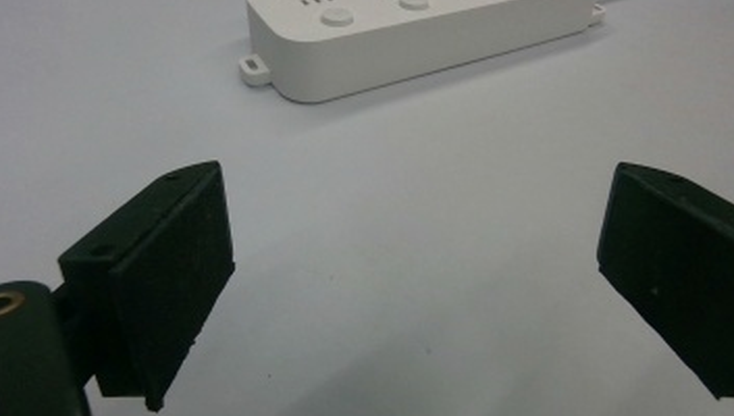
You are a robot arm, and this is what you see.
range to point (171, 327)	0.077m
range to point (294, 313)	0.140m
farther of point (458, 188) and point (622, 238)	point (458, 188)
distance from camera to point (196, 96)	0.220m
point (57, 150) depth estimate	0.191m
